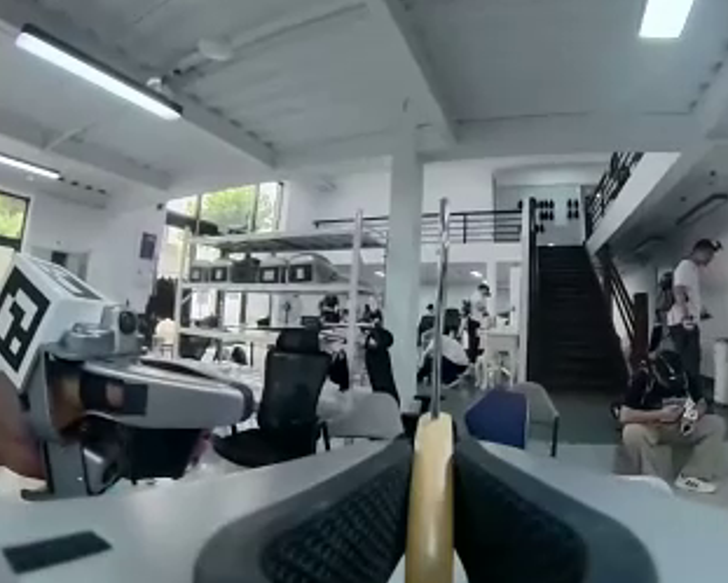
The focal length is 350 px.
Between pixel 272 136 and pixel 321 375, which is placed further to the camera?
pixel 272 136

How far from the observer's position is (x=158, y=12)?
5.570 feet

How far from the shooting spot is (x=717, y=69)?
129.6 centimetres

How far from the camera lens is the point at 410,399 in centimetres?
284.5

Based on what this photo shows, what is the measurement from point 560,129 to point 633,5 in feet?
4.175

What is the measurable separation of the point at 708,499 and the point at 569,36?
3.193m

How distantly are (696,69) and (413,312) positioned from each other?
2.852m

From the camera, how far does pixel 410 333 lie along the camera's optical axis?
9.592 feet

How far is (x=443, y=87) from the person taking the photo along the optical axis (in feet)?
7.551

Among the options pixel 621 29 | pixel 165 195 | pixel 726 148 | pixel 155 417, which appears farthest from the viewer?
pixel 165 195

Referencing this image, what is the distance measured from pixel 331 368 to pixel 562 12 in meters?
2.691

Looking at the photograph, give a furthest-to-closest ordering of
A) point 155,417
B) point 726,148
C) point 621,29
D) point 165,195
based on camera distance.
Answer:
point 165,195 > point 726,148 > point 621,29 > point 155,417

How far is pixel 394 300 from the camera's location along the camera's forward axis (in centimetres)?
292.5

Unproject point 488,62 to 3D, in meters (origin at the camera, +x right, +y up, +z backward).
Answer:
(0.759, 1.517, -1.934)

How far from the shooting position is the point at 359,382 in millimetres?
2544

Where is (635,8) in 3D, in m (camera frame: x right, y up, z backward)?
(1.360, 1.520, -1.160)

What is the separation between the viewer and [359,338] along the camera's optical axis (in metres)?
2.658

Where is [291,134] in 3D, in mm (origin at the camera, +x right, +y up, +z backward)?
(-750, 1514, -3303)

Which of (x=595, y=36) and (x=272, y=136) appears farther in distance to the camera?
(x=272, y=136)

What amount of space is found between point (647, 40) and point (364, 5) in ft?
5.569

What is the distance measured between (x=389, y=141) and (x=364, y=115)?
0.354 meters

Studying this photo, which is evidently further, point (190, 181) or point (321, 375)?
point (190, 181)

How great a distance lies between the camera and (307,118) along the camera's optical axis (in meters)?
2.967
